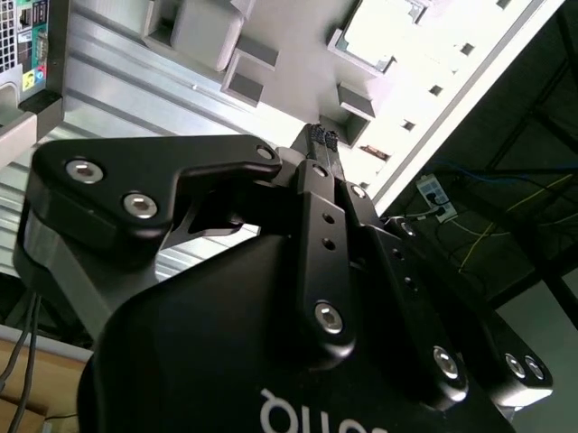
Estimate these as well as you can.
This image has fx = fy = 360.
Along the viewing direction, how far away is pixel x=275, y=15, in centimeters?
Approx. 29 centimeters
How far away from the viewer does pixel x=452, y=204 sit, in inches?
Approx. 55 inches
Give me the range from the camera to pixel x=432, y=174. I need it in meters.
Approx. 1.32 meters
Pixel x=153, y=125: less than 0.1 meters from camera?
Nope
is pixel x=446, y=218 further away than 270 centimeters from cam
Nope
